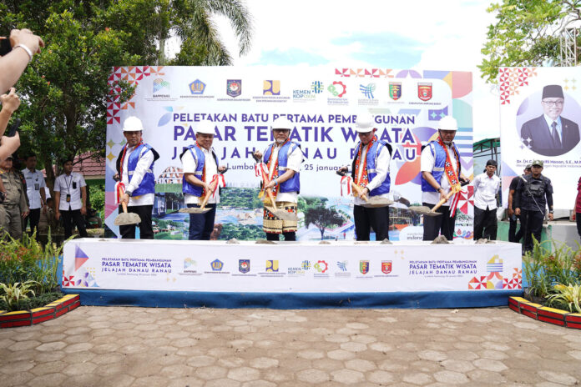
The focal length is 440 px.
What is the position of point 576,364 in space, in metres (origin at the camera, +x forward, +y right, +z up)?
(2.51, 1.63, -0.98)

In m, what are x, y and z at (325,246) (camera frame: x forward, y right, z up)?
(3.60, 0.29, -0.43)

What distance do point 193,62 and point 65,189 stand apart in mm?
3766

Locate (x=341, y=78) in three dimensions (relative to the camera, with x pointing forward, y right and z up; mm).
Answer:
(6188, 712, 1618)

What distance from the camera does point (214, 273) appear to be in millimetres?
3588

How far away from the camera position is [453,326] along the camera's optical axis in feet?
10.6

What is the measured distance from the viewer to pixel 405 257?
3627 millimetres

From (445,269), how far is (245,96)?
3.77 m

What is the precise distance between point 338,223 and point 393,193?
0.90m

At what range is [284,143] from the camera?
4438 mm

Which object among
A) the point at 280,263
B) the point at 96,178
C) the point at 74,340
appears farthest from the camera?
the point at 96,178

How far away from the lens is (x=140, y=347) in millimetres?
2752

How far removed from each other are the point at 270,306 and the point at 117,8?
5248mm

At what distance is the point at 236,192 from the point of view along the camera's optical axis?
626 centimetres

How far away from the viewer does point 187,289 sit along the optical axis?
3.61 metres

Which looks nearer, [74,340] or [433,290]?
[74,340]

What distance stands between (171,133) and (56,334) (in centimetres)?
370

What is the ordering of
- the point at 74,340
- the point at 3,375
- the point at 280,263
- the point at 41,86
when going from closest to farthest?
the point at 3,375, the point at 74,340, the point at 280,263, the point at 41,86

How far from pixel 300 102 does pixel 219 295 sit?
3.43 meters

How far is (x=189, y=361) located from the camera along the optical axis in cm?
253

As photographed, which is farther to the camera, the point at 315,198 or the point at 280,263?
the point at 315,198

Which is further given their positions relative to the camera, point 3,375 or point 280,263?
point 280,263

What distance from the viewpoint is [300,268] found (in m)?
3.60
